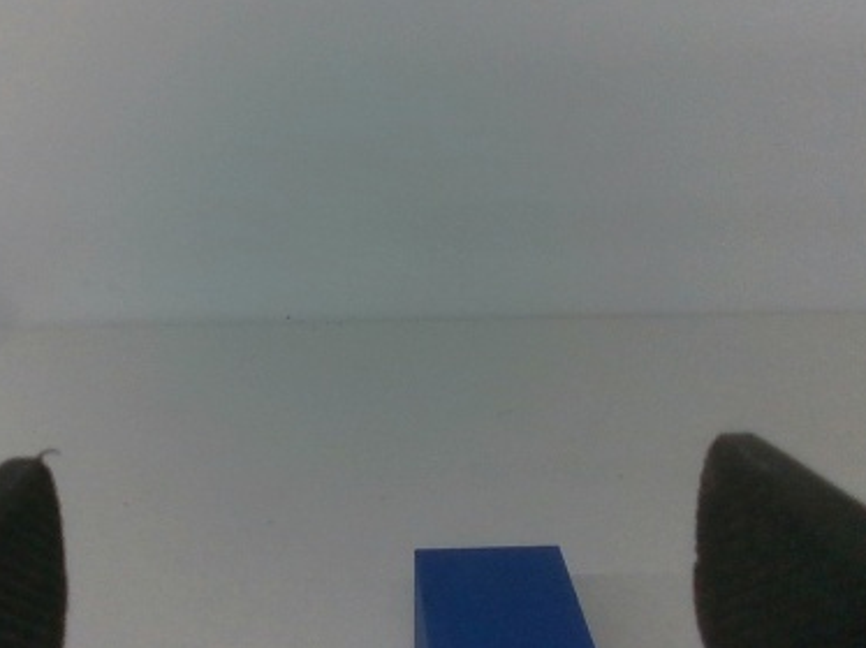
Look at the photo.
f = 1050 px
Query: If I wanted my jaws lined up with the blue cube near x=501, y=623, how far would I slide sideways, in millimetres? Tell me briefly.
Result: Probably 45 millimetres right.
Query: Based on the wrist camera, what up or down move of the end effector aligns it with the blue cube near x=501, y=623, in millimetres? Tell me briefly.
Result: Around 154 millimetres down, I think.
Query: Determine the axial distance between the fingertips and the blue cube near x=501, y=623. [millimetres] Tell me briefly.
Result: The blue cube near x=501, y=623: 167 millimetres.
